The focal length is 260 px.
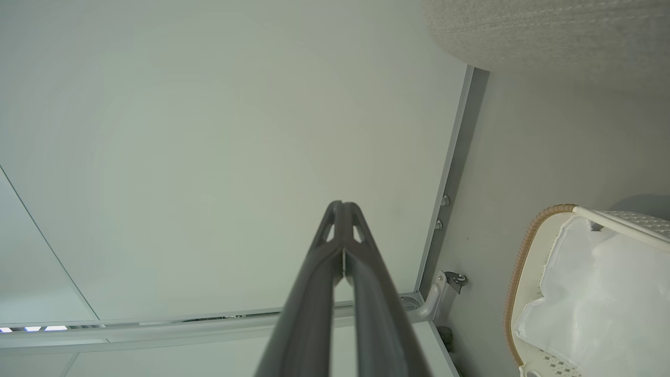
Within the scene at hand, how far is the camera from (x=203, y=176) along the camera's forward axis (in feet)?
2.25

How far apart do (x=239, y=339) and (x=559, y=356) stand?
2.869ft

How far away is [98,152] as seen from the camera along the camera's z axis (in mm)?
604

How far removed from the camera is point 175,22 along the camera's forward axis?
0.52m

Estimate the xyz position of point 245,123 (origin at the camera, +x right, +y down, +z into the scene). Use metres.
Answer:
(-0.229, -0.215, 0.642)

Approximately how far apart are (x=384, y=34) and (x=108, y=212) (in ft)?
2.78

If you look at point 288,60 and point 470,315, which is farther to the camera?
point 470,315

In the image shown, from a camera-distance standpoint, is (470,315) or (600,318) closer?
(600,318)

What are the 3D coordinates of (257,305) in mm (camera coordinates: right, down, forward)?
(-292, 356, 934)

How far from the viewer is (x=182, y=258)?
2.596 feet

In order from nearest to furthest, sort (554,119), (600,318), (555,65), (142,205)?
(555,65), (600,318), (554,119), (142,205)

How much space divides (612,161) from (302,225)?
2.335 ft

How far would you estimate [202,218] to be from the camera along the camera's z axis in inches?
29.24

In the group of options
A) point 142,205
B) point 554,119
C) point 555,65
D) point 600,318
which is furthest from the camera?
point 142,205

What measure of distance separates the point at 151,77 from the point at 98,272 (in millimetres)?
628

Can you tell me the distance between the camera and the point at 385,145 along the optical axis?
705 millimetres

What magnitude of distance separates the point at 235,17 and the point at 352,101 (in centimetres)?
31.2

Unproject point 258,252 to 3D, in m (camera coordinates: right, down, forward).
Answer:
(-0.252, 0.142, 0.827)

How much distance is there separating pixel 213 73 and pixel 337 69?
28.7cm

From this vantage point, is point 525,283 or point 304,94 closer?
point 525,283

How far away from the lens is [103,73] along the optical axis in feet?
1.76

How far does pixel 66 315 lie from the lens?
779 millimetres

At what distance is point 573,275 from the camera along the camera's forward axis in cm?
37.8
